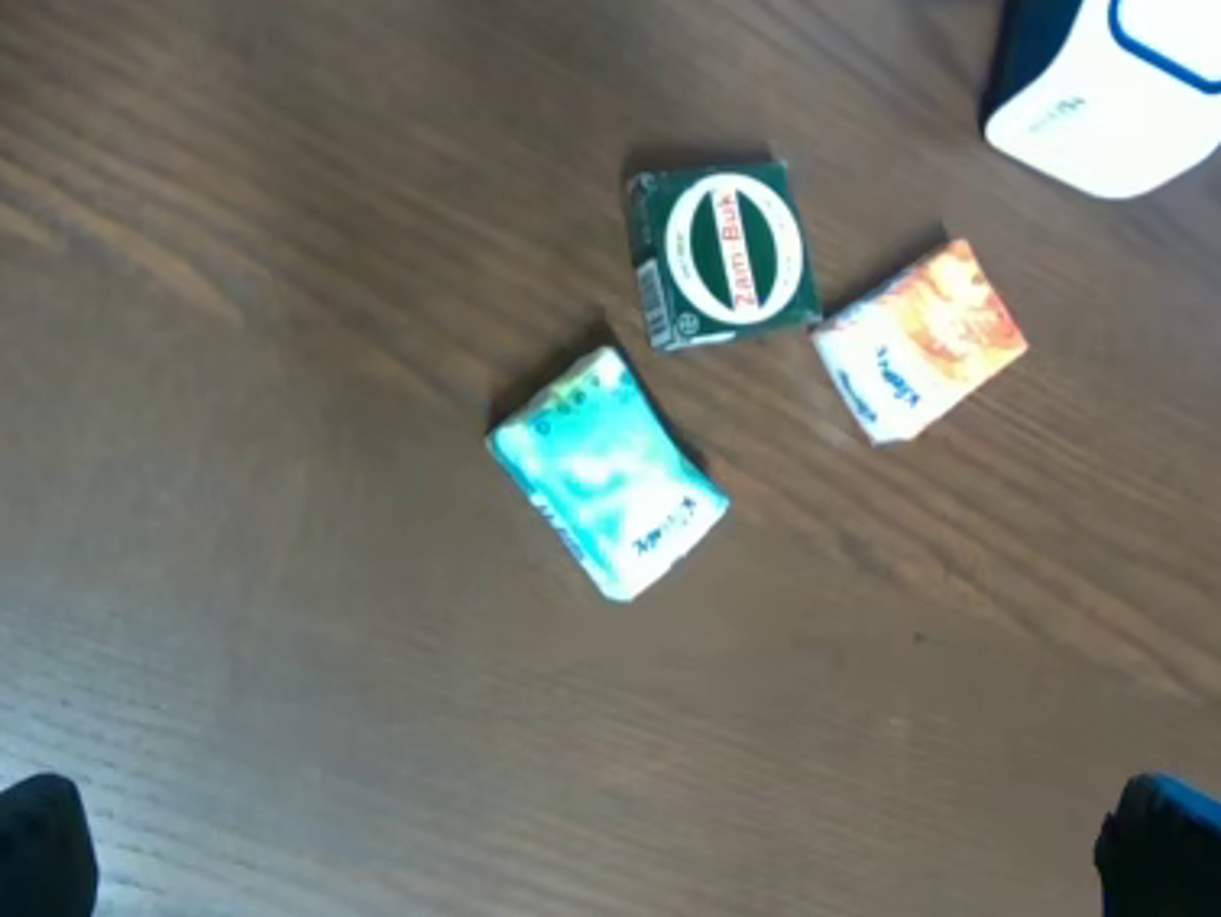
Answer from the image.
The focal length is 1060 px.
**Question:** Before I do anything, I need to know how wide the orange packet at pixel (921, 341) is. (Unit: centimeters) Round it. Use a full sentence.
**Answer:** Measured across, the orange packet at pixel (921, 341) comes to 5 cm.

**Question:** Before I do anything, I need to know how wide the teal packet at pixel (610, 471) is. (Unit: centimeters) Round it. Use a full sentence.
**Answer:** Measured across, the teal packet at pixel (610, 471) comes to 5 cm.

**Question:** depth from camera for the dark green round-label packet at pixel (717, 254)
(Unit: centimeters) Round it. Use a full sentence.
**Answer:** Along the camera's viewing axis, the dark green round-label packet at pixel (717, 254) is 39 cm out.

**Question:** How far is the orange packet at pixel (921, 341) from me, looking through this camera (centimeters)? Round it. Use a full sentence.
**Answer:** The estimated depth of the orange packet at pixel (921, 341) from the camera is 41 cm.

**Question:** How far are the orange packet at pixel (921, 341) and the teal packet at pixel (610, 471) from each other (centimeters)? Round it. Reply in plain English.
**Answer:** Straight-line distance, the orange packet at pixel (921, 341) to the teal packet at pixel (610, 471): 14 cm.

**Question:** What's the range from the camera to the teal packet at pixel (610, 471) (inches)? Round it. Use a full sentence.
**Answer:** From where the picture was taken, the teal packet at pixel (610, 471) is about 14 in away.

